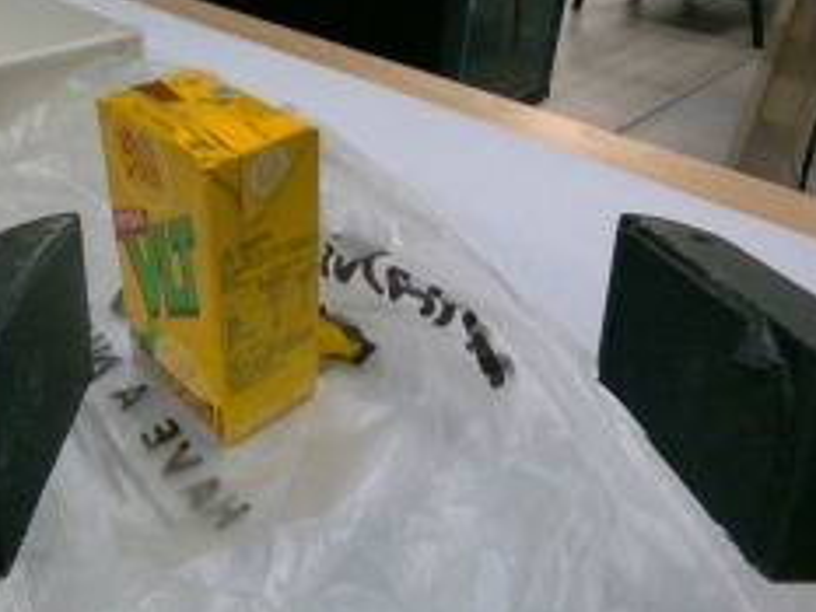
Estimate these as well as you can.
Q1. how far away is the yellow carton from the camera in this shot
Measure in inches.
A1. 8.1

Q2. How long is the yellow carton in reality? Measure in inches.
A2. 4.7

